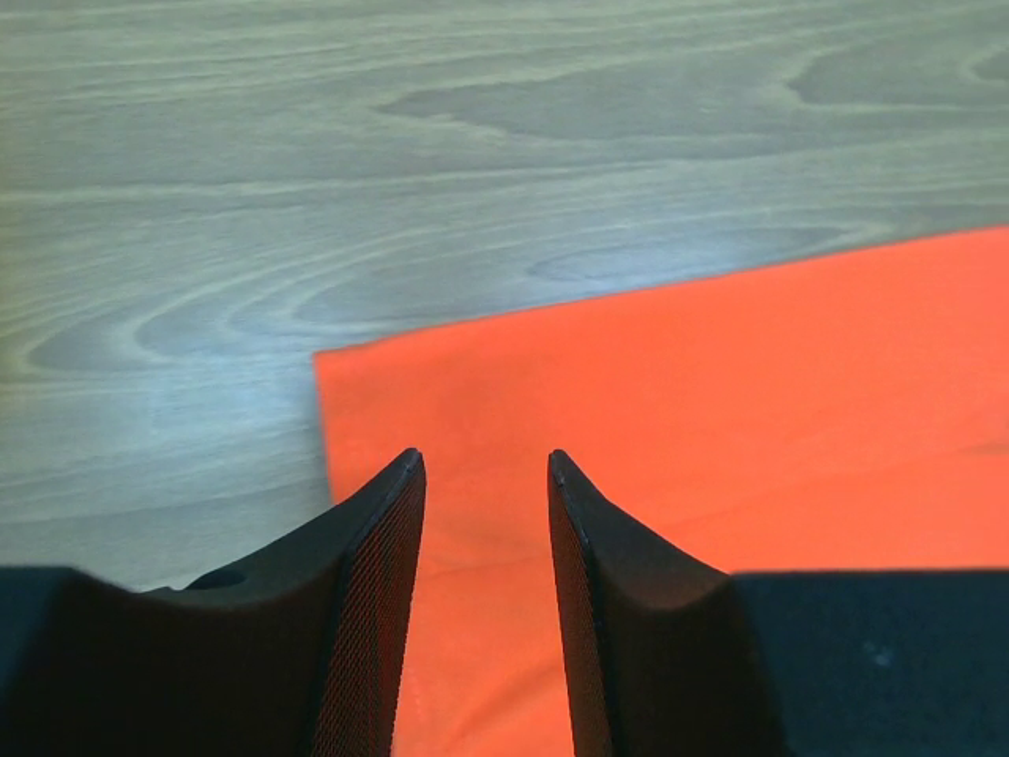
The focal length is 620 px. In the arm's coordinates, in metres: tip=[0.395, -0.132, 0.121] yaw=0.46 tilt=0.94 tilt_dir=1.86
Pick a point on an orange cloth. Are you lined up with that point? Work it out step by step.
Orange cloth: at (800, 413)
Spot straight below the gripper: (438, 446)
Offset right in the picture ≈ 0.165 m
Offset up in the picture ≈ 0.012 m
Picture right, in the arm's axes = (cos(yaw), sin(yaw)) = (cos(0.46), sin(0.46)) = (0.896, 0.444)
Picture up, in the arm's axes = (-sin(yaw), cos(yaw)) = (-0.444, 0.896)
Move = offset right × picture right + offset up × picture up = 0.165 × (0.896, 0.444) + 0.012 × (-0.444, 0.896) = (0.143, 0.084) m
New position = tip + move = (0.395, -0.132) + (0.143, 0.084) = (0.538, -0.048) m
Distance to move = √(0.143² + 0.084²) = 0.166 m
Lined up (within 0.02 m)? 0.166 ≥ 0.02, so no
